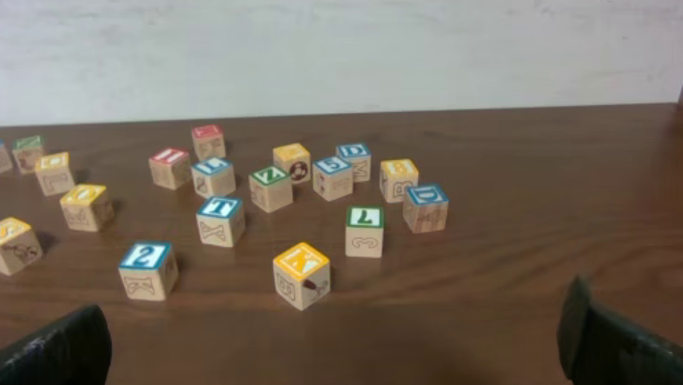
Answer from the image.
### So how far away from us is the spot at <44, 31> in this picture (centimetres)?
53.0 centimetres

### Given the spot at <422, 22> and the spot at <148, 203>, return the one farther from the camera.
The spot at <422, 22>

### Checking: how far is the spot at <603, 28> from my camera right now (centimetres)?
59.5 centimetres

